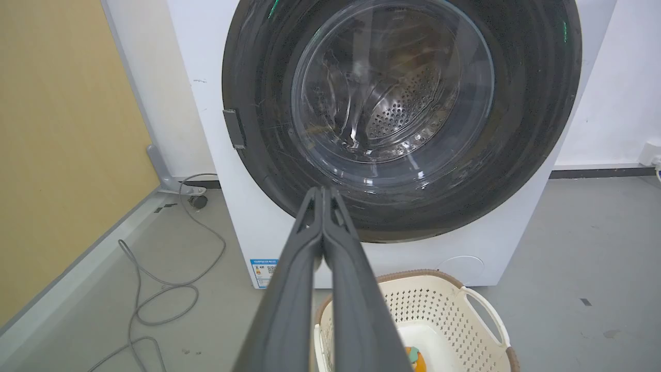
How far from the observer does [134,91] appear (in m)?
0.912

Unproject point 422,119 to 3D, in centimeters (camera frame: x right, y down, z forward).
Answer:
(16.8, -10.5, 44.6)

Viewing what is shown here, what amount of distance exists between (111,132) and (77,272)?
0.444 metres

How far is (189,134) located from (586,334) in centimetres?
134.5

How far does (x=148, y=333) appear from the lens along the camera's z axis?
59.8 centimetres

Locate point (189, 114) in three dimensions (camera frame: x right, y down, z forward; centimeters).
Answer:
(-53.5, -25.0, 97.8)

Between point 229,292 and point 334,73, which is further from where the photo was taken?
point 229,292

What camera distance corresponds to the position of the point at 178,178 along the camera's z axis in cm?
112.2

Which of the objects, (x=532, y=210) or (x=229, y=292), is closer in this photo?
(x=532, y=210)

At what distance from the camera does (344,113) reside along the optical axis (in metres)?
0.445

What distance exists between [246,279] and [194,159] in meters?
0.616

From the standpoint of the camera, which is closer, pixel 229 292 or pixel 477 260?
pixel 477 260

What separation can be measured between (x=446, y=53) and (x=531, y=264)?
66.0 centimetres

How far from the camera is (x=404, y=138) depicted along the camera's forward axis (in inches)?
18.30

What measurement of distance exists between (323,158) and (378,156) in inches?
4.19

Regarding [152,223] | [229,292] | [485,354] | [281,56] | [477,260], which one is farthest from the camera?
[152,223]

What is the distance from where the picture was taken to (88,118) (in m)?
0.742

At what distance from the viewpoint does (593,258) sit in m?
0.682

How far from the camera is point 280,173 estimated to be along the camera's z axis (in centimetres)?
43.4

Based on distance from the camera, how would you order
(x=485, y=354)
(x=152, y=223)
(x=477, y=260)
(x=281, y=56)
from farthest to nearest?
(x=152, y=223)
(x=477, y=260)
(x=485, y=354)
(x=281, y=56)

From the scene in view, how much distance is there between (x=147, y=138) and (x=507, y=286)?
1300 millimetres

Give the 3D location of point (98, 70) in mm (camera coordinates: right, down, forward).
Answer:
(-722, -342, 769)

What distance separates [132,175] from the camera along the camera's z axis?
0.914m
